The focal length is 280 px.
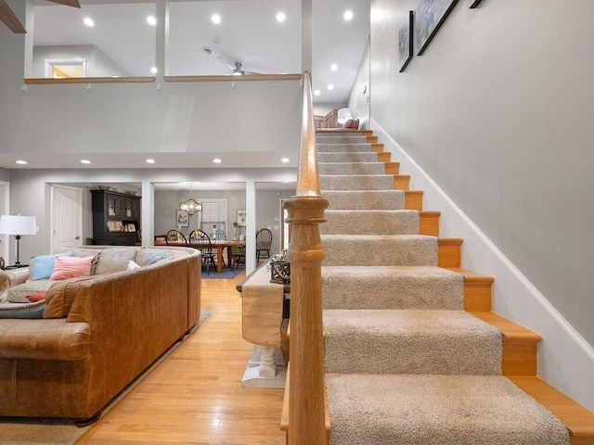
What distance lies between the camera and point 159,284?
243 centimetres

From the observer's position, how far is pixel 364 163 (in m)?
2.85

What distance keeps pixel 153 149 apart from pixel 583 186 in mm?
4395

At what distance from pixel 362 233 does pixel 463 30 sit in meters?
1.44

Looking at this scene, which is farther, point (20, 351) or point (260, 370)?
point (260, 370)

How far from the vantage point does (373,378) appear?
3.74ft

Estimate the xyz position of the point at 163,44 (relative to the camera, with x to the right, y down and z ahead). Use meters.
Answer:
(-1.88, -2.52, 3.99)

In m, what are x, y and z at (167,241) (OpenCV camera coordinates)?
(-3.20, 0.47, 7.00)

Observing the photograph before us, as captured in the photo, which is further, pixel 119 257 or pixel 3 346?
pixel 119 257

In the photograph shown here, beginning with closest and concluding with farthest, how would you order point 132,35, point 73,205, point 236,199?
point 132,35 < point 73,205 < point 236,199

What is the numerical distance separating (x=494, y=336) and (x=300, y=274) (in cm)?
104

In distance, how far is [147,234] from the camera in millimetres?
5684

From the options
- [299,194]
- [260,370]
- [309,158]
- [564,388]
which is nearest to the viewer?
[299,194]

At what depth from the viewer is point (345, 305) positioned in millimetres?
1474

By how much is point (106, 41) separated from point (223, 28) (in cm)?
231

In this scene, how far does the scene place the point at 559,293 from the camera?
110 centimetres

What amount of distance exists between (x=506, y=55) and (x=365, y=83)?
14.7 ft

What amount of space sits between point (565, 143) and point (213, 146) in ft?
12.3

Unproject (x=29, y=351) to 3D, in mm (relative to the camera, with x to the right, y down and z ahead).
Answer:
(-1490, 721, 1575)

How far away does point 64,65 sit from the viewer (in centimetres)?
556

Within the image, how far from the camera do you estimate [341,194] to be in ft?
7.36

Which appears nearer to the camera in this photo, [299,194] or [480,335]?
[299,194]

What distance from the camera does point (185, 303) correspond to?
2957mm
